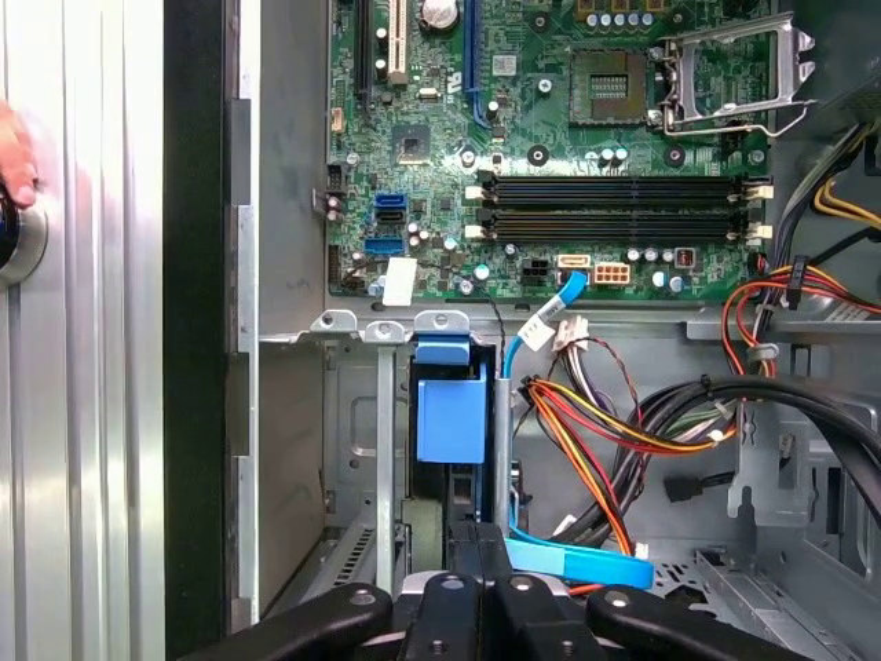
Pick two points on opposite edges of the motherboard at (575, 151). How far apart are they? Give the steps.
True size ~ 24.4 cm
Endpoints: (328, 151), (767, 151)
Size in the image = 767 - 328 = 439 px
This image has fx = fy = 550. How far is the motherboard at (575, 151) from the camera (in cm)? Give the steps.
Distance = focal length * true size / size in the image = 550 * 24.4 / 439 = 30.6 cm
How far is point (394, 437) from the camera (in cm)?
17.8
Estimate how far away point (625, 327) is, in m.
0.31
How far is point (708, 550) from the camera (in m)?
0.32
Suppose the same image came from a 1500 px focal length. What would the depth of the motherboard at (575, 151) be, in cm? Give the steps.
Distance = focal length * true size / size in the image = 1500 * 24.4 / 439 = 83.4 cm
